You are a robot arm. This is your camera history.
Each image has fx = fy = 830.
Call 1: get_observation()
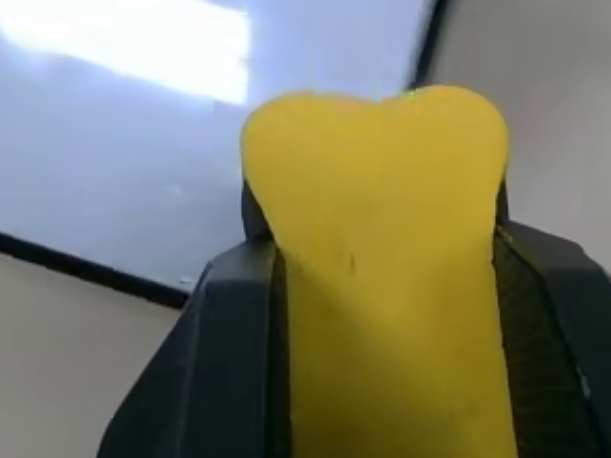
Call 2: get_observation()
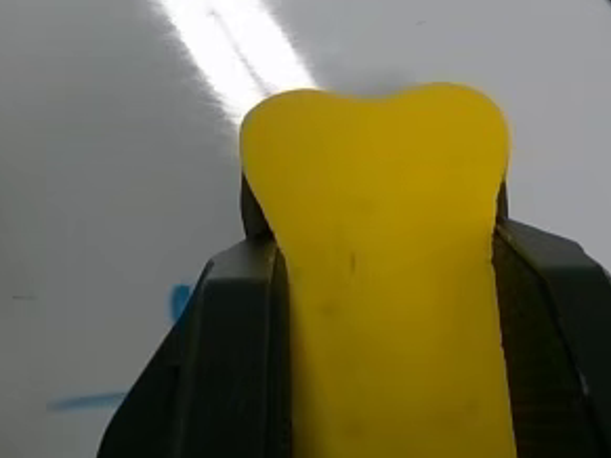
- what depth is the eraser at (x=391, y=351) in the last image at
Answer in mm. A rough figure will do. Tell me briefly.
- 89 millimetres or so.
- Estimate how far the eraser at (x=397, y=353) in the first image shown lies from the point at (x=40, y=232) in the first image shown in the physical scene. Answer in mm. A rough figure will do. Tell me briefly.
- 136 millimetres or so.
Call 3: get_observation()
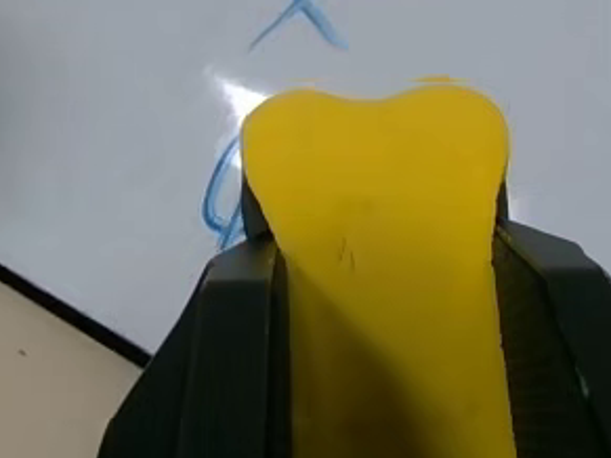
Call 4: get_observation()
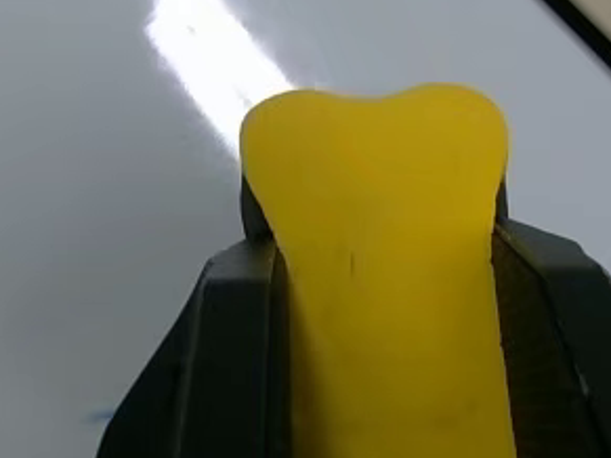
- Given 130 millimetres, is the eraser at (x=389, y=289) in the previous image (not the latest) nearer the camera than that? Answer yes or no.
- yes
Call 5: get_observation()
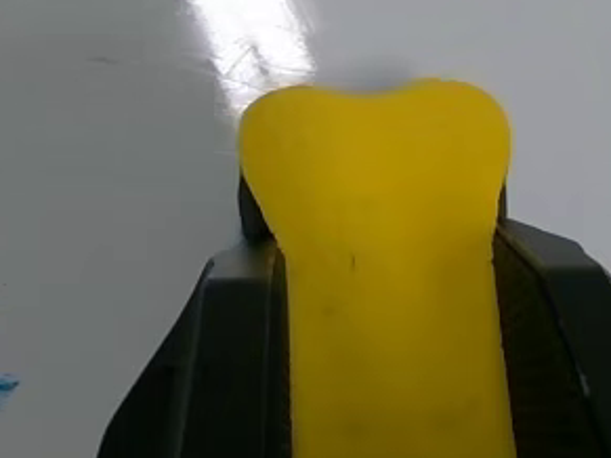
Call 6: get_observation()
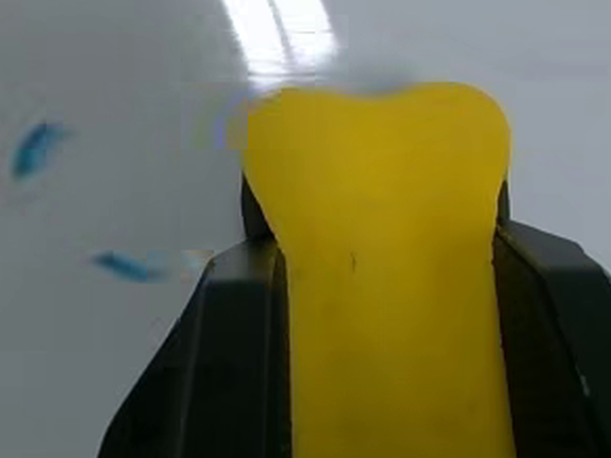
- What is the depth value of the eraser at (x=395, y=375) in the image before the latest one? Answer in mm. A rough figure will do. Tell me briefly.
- The depth is 85 millimetres.
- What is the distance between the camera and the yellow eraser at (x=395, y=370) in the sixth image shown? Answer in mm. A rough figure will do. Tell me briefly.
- About 85 millimetres from the camera.
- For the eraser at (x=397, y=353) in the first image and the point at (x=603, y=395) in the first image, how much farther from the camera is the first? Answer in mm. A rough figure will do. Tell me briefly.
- The gap is 23 millimetres.
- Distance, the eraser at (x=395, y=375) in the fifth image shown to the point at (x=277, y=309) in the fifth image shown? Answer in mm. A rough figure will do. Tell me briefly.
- I get 14 millimetres.
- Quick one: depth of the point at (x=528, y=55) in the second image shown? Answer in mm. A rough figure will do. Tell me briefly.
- Close to 129 millimetres.
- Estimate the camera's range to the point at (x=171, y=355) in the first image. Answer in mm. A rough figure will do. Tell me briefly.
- The point at (x=171, y=355) in the first image sits about 75 millimetres away.
